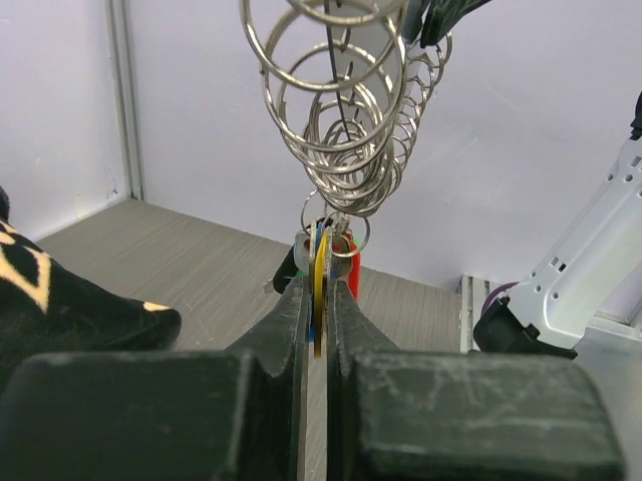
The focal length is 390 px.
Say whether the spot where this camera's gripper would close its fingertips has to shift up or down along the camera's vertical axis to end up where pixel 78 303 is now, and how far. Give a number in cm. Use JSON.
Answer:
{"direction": "down", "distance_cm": 4.2}

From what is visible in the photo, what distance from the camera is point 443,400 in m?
0.03

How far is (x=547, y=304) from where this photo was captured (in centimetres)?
36.4

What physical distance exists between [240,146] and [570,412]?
78.4cm

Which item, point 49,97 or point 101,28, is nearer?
point 49,97

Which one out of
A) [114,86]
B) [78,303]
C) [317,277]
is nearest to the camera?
[317,277]

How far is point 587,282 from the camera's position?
0.34 metres

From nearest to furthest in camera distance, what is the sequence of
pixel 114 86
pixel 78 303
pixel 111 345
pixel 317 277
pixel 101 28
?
1. pixel 317 277
2. pixel 78 303
3. pixel 111 345
4. pixel 101 28
5. pixel 114 86

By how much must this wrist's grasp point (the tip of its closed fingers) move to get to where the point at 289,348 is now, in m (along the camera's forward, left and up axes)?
(-0.068, 0.004, -0.005)

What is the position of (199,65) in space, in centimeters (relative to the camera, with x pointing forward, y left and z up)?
(72.1, 22.6, 32.6)

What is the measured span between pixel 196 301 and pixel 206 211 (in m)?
0.32

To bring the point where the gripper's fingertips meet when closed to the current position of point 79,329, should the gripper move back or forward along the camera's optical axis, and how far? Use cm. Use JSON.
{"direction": "forward", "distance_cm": 22.3}

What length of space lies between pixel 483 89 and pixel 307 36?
293 mm

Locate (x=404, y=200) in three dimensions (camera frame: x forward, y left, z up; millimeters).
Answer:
(714, -151, 75)

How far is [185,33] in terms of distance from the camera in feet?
2.31

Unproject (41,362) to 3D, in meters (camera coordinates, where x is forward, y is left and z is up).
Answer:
(0.035, 0.025, -0.011)

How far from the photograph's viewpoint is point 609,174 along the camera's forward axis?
348 mm

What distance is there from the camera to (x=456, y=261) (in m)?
0.73

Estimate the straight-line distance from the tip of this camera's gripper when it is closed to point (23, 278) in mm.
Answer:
330

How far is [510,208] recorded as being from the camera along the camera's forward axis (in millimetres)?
664

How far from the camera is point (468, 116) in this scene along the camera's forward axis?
0.62 m

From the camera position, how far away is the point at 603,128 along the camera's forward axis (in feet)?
1.88

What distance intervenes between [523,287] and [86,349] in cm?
43.6

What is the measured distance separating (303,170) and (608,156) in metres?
0.49

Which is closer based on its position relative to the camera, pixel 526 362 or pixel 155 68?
pixel 526 362

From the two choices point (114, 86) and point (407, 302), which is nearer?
point (407, 302)

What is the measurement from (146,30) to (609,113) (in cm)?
78.6
